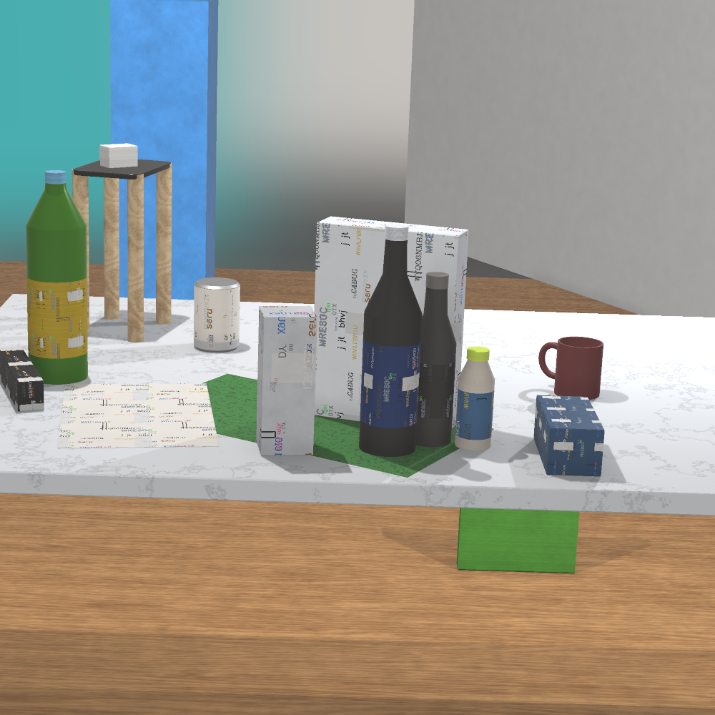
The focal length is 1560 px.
1. how far behind the bottle at pixel 391,356, depth-wise, is the spot at pixel 256,601? Give it in cm. No need to be exact. Answer in a sentence.
The front-to-back separation from the bottle at pixel 391,356 back to the spot at pixel 256,601 is 139cm.
2. Estimate the camera's range to the box at pixel 21,380. Give it in cm. No need to be exact. Answer in a sentence.
The photo places the box at pixel 21,380 at a depth of 218cm.
3. Tell me the distance from the viewpoint to the spot at pixel 216,307. Give it in cm. No need to be exact. Answer in a sentence.
The distance from the camera to the spot at pixel 216,307 is 250cm.
4. Tell me the distance between the spot at pixel 76,176 and the box at pixel 21,380. Give it in cm. No need to be exact. Answer in a sentence.
The distance of the spot at pixel 76,176 from the box at pixel 21,380 is about 47cm.
5. If I'm looking through this camera, how far away is the spot at pixel 121,199? Give it in cm. No need to be exact. Answer in a sentence.
As far as I can tell, the spot at pixel 121,199 is 442cm from the camera.
6. Report the point-to-point distance between the spot at pixel 653,559 and the bottle at pixel 391,356. Give it in cm. No need to be exact. Answer in a sentence.
As the crow flies, the spot at pixel 653,559 to the bottle at pixel 391,356 is 189cm.
7. Compute the depth of the spot at pixel 276,401 in camera coordinates. Give it in cm. No need to be exact. Answer in a sentence.
The range from the camera to the spot at pixel 276,401 is 202cm.
8. Judging by depth only, is the spot at pixel 105,314 nearer to the viewer than the spot at pixel 653,559?
Yes.
